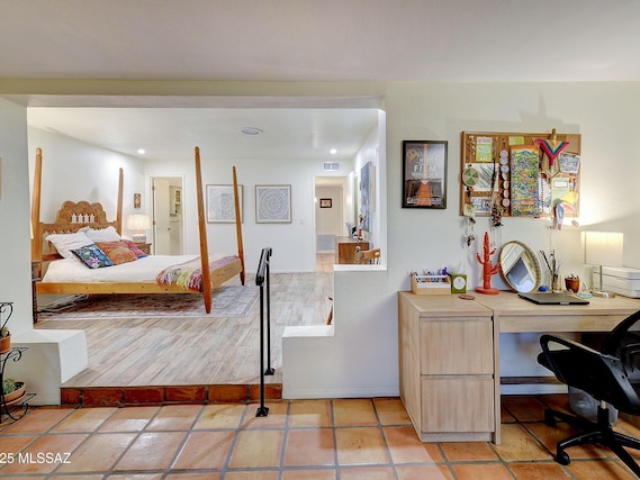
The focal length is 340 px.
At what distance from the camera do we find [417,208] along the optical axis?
8.05 feet

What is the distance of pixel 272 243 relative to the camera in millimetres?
7109

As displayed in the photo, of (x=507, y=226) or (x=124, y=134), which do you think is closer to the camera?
(x=507, y=226)

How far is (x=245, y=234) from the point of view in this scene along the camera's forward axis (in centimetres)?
709

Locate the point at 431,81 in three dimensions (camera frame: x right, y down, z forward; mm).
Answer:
(789, -1119, 2401)

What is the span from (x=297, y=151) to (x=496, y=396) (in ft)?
16.8

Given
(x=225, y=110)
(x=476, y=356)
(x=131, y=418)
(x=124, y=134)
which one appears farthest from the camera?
(x=124, y=134)

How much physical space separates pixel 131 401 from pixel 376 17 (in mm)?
2801

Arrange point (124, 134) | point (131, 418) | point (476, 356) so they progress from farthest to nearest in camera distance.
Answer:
point (124, 134)
point (131, 418)
point (476, 356)

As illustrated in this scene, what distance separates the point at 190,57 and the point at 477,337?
2347mm

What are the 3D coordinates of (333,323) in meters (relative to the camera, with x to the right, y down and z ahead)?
(0.10, 0.60, 2.47)

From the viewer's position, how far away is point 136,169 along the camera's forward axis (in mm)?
6872

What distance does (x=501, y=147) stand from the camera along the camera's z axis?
2412mm

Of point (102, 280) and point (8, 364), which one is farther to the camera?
point (102, 280)

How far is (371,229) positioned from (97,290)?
11.6 feet

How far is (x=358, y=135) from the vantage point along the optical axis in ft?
16.2

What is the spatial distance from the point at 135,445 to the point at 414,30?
108 inches

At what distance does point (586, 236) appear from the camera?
2.35 m

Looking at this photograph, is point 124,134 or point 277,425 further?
point 124,134

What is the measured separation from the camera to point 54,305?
4614 mm

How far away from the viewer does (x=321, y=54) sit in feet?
6.63

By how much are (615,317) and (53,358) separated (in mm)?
3563

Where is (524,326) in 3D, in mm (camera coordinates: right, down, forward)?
(1170, 494, 1919)
